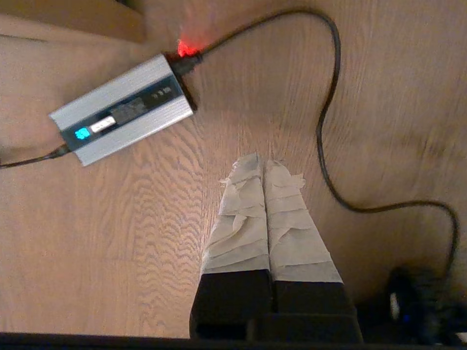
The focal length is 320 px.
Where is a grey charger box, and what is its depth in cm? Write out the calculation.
Location: (140, 102)
Edges: (66, 143), (178, 82)
Span in pixels = √((178 − 66)² + (143 − 82)²) = 128 px
Real span ≈ 22.1 cm
Depth = focal length × real span / span in pixels = 320 × 22.1 / 128 = 55.2 cm
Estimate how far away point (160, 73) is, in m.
0.501
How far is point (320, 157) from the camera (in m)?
0.594
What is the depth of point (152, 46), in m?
0.540
